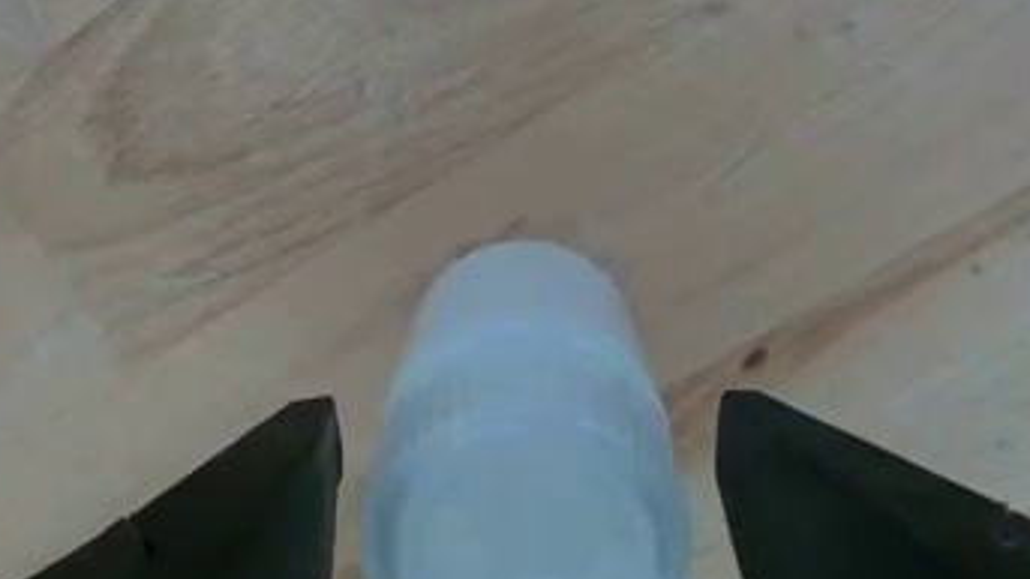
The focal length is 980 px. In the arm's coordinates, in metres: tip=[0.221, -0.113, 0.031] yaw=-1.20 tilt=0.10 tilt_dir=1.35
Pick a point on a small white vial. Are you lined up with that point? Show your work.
Small white vial: pixel (524, 472)
Spot straight below the gripper: (530, 424)
Gap right in the picture: about -0.002 m
Gap up in the picture: about 0.002 m
Picture right, in the arm's axes = (cos(yaw), sin(yaw)) = (cos(-1.20), sin(-1.20)) = (0.362, -0.932)
Picture up, in the arm's axes = (-sin(yaw), cos(yaw)) = (0.932, 0.362)
Move = gap right * picture right + gap up * picture up = -0.002 * (0.362, -0.932) + 0.002 * (0.932, 0.362) = (0.001, 0.003) m
New position = tip + move = (0.221, -0.113) + (0.001, 0.003) = (0.222, -0.110) m
Length of the move = sqrt(0.001^2 + 0.003^2) = 0.003 m
Lined up (within 0.02 m)? 0.003 < 0.02, so yes
